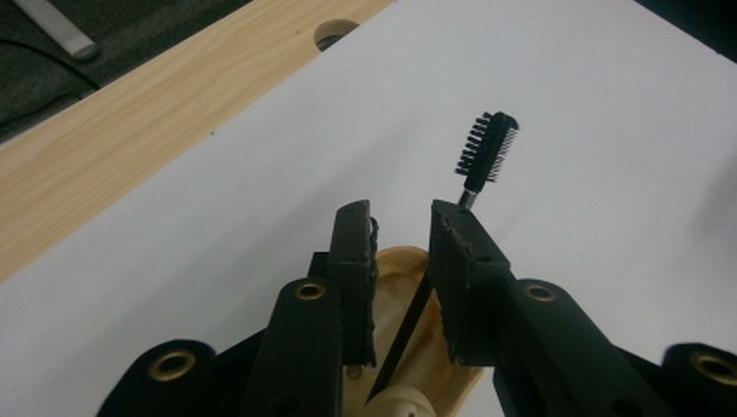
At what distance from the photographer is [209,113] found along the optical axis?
0.289m

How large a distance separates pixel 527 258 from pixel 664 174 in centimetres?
14.8

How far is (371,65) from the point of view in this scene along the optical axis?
0.299 metres

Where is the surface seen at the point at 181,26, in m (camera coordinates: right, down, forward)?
(-0.622, -0.605, 1.244)

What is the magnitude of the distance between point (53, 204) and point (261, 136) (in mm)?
143

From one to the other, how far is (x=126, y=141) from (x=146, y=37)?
1.195m

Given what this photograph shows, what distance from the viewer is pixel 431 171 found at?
0.873 feet

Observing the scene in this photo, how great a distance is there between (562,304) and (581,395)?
22 mm

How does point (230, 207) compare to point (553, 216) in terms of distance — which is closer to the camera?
point (230, 207)

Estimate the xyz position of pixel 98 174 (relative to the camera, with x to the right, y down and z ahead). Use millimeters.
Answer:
(-187, -24, 259)

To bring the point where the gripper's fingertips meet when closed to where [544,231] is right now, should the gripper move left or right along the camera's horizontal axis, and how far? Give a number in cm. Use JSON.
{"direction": "right", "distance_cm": 11.2}

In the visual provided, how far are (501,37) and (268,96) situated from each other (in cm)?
21.0

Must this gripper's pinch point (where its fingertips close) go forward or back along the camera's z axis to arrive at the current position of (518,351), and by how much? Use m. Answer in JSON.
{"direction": "back", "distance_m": 0.048}

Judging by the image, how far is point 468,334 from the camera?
0.080 m

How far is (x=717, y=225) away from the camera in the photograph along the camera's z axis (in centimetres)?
28.1

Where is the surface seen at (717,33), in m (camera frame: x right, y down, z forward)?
(0.356, -0.179, 0.384)

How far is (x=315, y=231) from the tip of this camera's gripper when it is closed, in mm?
130

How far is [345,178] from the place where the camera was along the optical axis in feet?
0.837

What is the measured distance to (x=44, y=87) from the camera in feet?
3.596

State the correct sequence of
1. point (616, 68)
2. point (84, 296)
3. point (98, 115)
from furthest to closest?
point (616, 68)
point (98, 115)
point (84, 296)

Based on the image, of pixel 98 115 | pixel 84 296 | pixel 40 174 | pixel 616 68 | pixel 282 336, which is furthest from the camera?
pixel 616 68

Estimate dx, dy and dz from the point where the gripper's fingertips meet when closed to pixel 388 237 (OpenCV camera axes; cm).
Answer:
(0.3, 1.1, 12.8)

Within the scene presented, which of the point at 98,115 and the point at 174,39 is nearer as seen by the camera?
the point at 98,115

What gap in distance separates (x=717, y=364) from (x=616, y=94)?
1.091 feet

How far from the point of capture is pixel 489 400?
0.210 m

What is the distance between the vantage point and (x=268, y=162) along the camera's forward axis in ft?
0.829
